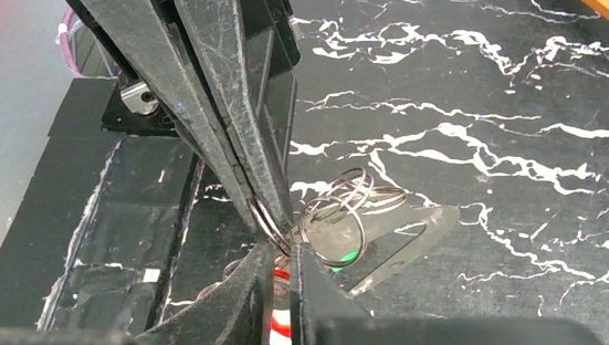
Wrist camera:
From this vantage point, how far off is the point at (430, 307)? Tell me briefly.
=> 29.0 centimetres, roughly.
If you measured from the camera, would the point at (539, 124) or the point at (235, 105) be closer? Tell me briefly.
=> The point at (235, 105), I think.
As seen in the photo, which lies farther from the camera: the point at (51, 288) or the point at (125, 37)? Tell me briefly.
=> Looks like the point at (51, 288).
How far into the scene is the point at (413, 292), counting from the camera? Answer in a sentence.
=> It's about 29.6 centimetres away.
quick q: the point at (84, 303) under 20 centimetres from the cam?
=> Nope
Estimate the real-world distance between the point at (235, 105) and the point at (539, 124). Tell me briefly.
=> About 29.6 centimetres.
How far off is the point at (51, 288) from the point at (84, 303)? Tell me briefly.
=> 2.5 centimetres or so.
